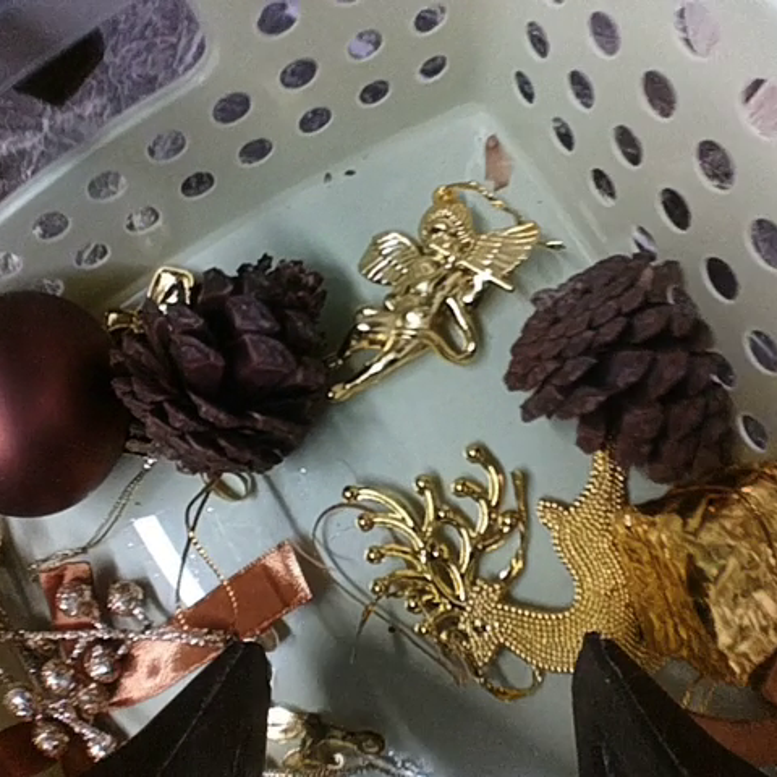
Q: What lateral offset do the fingertips have to make up to be aligned with the brown ribbon near 269,586?
A: Left 33 millimeters
Q: Tell me the along-axis distance from the gripper's tips to the cream slotted basket near 321,120.
A: 61 millimeters
Q: The cream slotted basket near 321,120, left of the hand or right of it?
A: Left
Q: Give the vertical distance between the gripper's pointing direction and the cream slotted basket near 321,120 in the hand-mounted camera view.
A: Up 92 millimeters
Q: fingertips to the brown ribbon near 269,586, forward component along the gripper's pointing direction only?
A: 20 millimeters
